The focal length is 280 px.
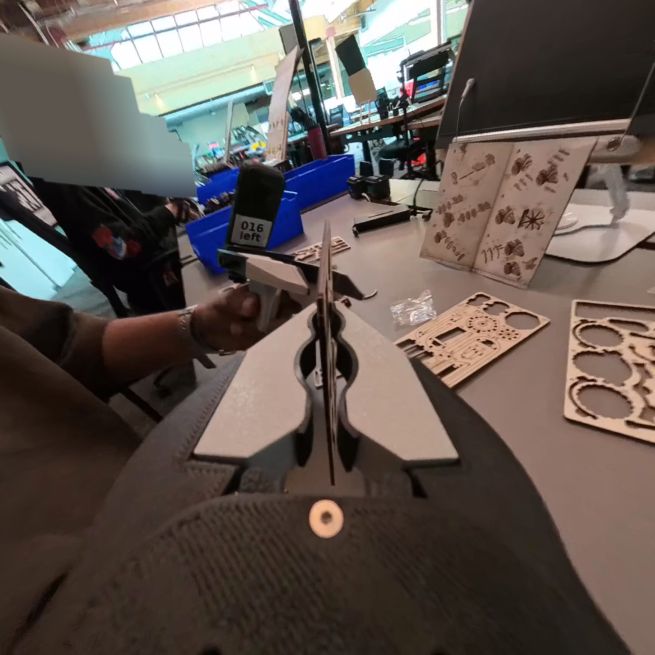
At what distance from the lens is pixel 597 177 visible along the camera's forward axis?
800 millimetres

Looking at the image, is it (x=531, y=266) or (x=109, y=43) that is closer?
(x=531, y=266)

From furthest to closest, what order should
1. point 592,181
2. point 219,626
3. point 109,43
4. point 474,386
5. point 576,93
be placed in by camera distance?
point 109,43 → point 592,181 → point 576,93 → point 474,386 → point 219,626

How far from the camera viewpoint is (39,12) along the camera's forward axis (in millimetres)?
3803

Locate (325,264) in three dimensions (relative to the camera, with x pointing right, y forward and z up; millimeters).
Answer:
(-1, 140, 32)

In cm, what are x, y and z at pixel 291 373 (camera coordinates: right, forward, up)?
(-1.2, 8.7, -1.4)

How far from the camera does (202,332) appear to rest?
1.007 feet

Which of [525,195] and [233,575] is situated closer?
[233,575]

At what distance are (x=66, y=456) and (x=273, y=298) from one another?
0.882 ft

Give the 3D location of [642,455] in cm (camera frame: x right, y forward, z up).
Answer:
(22.1, 19.4, -8.9)

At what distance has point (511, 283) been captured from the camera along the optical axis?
1.209 feet

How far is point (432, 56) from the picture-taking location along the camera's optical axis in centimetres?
177.3

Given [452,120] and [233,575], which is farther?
[452,120]

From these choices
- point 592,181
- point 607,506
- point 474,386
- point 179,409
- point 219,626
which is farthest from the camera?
point 592,181

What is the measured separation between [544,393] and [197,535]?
0.294 metres

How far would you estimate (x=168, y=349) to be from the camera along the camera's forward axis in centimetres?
33.2

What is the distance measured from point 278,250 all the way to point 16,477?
0.608 meters

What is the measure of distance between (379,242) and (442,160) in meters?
0.180

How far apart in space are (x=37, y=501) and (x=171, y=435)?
10.98 inches

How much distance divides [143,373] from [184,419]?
357 millimetres

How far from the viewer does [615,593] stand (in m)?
0.152

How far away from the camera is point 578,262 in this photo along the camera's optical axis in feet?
1.200

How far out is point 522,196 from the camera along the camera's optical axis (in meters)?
0.344
